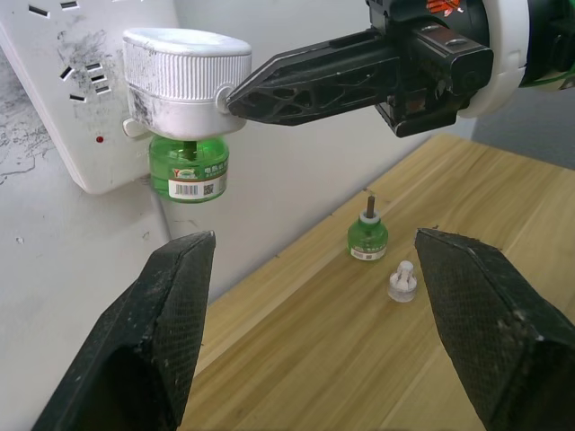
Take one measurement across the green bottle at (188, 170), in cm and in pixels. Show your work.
True size ~ 4.1 cm
Edge pixels: (150, 169), (227, 171)
Size in pixels = sqrt((227 - 150)**2 + (171 - 169)**2) = 77 px
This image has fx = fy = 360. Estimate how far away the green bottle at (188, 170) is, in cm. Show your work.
Depth = focal length * true size / size in pixels = 360 * 4.1 / 77 = 19.2 cm
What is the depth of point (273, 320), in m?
0.343
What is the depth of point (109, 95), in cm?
20.1
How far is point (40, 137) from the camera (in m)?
0.210
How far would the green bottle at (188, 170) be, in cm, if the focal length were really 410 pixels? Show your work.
Depth = focal length * true size / size in pixels = 410 * 4.1 / 77 = 21.8 cm
